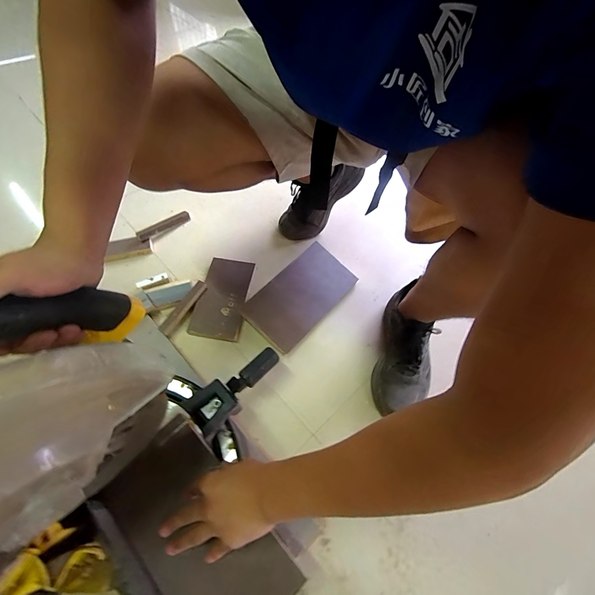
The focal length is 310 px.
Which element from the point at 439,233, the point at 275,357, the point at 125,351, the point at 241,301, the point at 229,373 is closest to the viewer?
the point at 125,351

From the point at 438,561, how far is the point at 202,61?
2.729ft

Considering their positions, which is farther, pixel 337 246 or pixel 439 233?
pixel 337 246

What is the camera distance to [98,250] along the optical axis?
30.6cm

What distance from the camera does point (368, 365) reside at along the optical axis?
0.667 meters

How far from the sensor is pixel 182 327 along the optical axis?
2.233ft

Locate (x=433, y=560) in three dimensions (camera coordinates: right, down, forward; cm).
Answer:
(21.8, 42.2, 50.1)

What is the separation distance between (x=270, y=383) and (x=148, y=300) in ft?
1.064

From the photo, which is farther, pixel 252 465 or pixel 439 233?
pixel 439 233

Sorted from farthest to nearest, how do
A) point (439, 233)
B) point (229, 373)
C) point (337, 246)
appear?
point (337, 246), point (229, 373), point (439, 233)

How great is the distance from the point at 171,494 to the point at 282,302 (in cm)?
39.7

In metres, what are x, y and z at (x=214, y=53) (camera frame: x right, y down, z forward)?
(-0.117, -0.341, 0.437)

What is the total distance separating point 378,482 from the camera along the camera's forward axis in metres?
0.259

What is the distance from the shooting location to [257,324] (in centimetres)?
65.3

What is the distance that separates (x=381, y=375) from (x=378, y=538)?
26.5cm

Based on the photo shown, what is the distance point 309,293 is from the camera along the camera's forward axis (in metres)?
0.722

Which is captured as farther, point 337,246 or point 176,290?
point 337,246

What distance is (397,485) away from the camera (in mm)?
243

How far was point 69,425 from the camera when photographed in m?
0.245

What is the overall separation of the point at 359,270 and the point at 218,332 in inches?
14.86

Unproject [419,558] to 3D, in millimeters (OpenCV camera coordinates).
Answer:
(196, 421, 503)

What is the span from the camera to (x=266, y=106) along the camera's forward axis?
0.457 metres

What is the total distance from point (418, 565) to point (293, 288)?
54.0 centimetres
